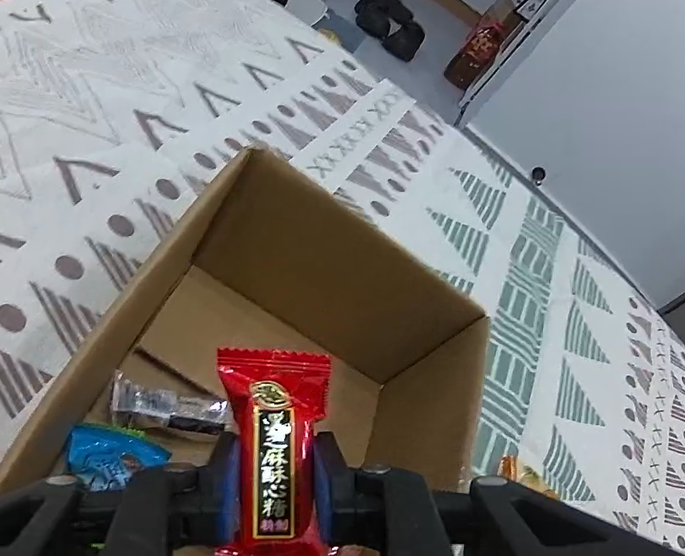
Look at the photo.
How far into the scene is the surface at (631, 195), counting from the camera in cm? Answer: 143.3 centimeters
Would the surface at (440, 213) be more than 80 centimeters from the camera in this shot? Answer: No
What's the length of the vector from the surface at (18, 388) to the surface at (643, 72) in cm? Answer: 152.5 centimeters
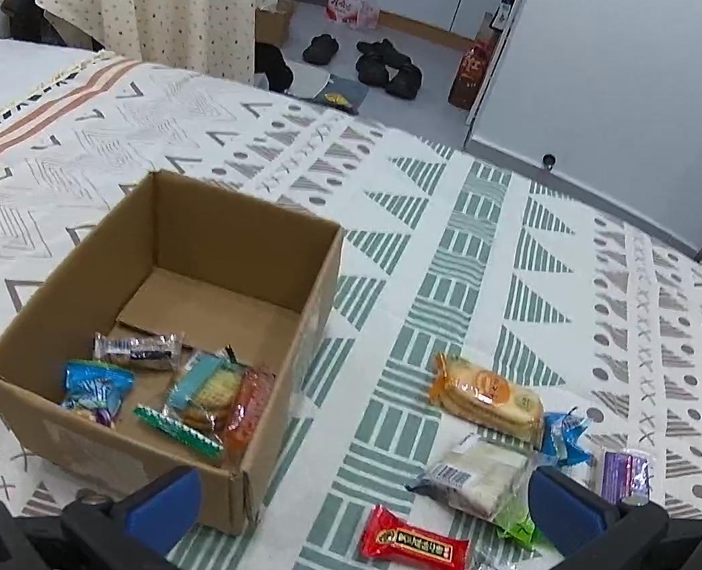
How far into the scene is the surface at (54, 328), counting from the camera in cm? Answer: 26.6 centimeters
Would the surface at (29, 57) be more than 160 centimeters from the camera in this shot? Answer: No
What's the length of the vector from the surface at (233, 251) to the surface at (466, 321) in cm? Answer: 20.8 centimeters
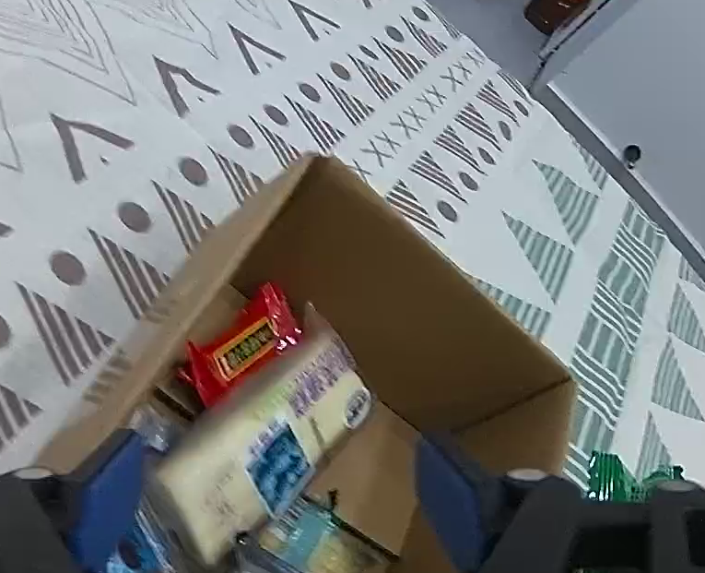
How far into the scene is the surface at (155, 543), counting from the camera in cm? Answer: 20.7 centimeters
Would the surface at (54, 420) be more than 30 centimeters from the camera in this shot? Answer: No
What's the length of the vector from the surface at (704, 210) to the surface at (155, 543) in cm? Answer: 161.6 centimeters
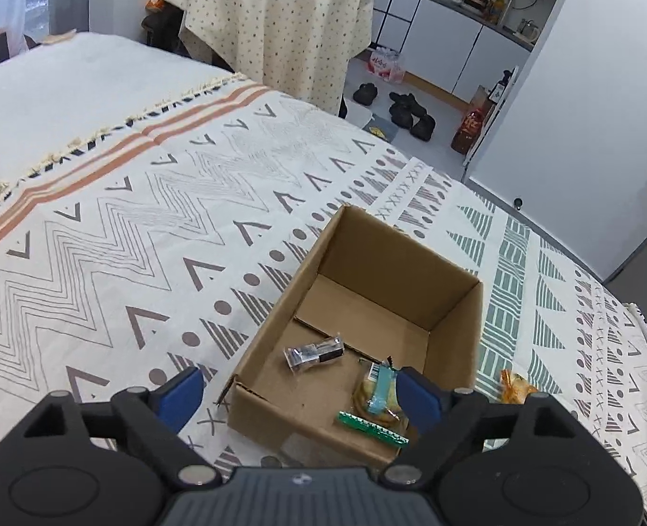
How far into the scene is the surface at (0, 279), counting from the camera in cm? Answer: 26.5 centimeters
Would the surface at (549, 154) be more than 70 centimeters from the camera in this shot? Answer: Yes
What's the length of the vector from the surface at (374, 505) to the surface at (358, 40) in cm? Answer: 103.8 centimeters
